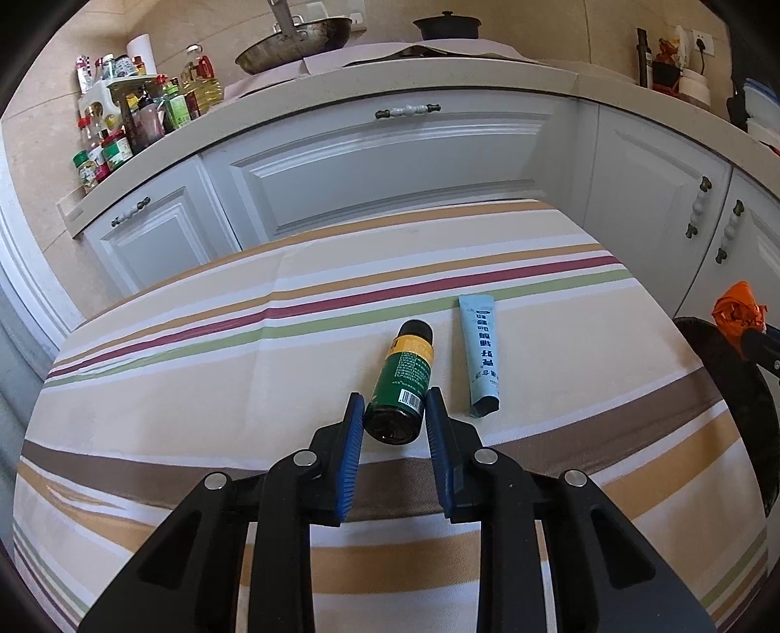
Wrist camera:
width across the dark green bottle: 0.9 inches
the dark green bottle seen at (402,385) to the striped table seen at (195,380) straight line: 6.1 inches
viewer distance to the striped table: 6.9 inches
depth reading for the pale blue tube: 5.7 inches
